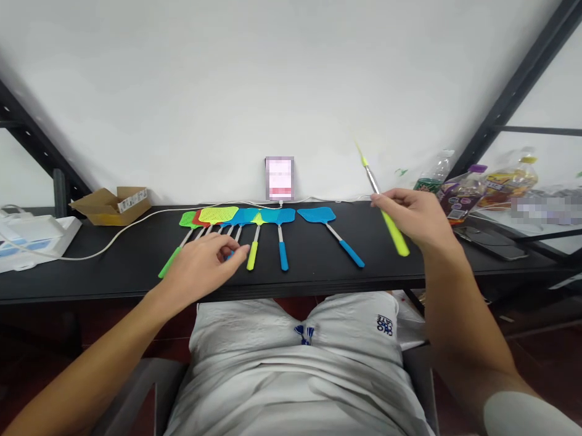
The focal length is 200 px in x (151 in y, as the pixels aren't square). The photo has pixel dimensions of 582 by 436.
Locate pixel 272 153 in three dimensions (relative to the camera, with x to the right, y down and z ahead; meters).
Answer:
(-0.062, -0.283, 0.655)

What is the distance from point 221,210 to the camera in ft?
1.902

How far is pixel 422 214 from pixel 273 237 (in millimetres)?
306

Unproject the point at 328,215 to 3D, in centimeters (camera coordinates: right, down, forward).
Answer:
(10.9, -1.2, 57.2)

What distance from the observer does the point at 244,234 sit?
18.74 inches

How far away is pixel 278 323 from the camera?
0.425m

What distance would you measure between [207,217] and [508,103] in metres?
0.855

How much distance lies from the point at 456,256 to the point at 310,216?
0.360 meters

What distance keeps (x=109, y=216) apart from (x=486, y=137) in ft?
3.503

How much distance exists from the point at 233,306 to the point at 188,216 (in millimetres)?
332

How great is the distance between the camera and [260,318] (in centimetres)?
43.7

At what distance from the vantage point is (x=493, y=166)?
2.142ft

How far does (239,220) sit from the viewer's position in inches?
21.05

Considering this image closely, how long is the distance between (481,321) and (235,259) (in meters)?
0.334

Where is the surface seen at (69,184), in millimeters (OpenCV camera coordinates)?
(-611, -124, 544)

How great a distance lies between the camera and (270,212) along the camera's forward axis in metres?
0.582

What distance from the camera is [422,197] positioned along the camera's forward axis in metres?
0.263

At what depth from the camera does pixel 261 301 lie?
1.634 feet
